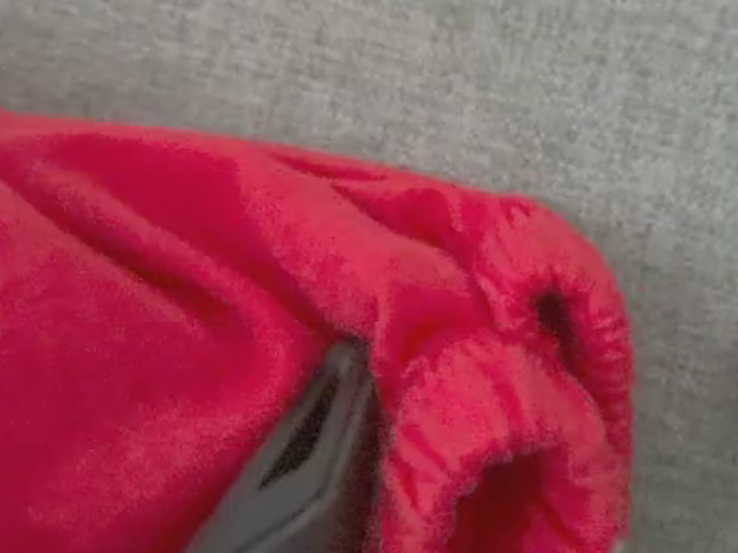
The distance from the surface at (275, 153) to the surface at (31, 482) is 4.0 cm.
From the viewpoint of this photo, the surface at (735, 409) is 9.2 cm away.
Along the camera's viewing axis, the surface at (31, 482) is 9.6 cm out.
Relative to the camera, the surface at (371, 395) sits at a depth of 9.3 cm.
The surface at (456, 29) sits 10.4 cm from the camera.
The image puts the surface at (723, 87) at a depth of 9.4 cm.
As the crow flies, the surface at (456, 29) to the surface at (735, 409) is 5.2 cm.
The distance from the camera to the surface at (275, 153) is 10.5 cm.
